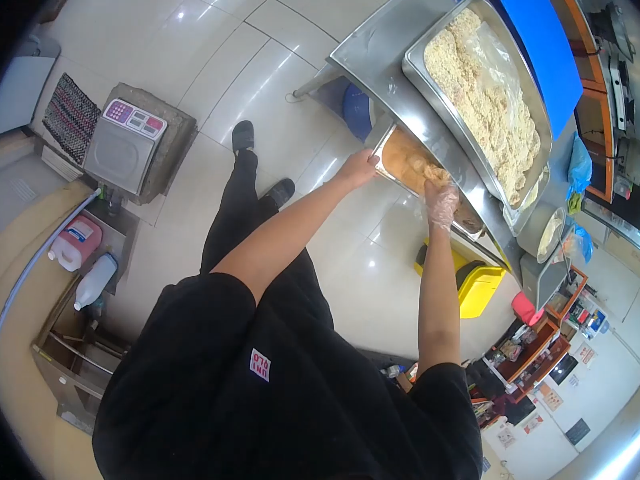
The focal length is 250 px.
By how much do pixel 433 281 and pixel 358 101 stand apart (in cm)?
71.2

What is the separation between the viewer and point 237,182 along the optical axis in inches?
35.86

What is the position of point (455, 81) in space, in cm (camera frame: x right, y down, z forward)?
(25.0, -30.8, 34.5)

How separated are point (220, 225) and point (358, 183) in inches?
17.78

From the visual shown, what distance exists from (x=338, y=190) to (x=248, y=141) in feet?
2.94

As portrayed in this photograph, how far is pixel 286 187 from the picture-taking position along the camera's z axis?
1.29 metres

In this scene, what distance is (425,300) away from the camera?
0.44m

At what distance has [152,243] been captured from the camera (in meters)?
1.30

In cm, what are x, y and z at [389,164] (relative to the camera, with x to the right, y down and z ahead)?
(20.9, -23.4, 70.9)

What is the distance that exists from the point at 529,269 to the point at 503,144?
0.65 metres

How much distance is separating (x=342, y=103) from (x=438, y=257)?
0.87m

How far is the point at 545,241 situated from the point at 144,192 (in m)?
1.65

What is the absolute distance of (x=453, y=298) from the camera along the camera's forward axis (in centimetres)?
41.4

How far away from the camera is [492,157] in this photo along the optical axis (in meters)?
0.46

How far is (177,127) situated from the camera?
806 millimetres

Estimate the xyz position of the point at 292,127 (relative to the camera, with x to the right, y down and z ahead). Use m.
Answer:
(-0.158, -0.600, 1.214)

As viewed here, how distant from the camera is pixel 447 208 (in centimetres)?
48.7

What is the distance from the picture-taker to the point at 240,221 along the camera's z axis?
0.79 metres
